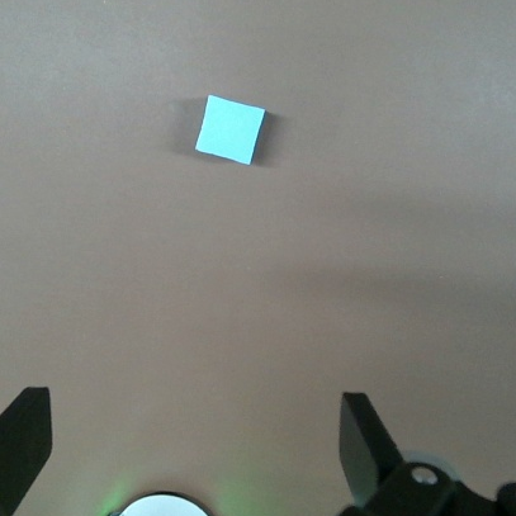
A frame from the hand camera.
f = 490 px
**Could you estimate how far the light sky-blue block seen at (230, 129) is from the fingertips of the gripper?**
15.1 inches

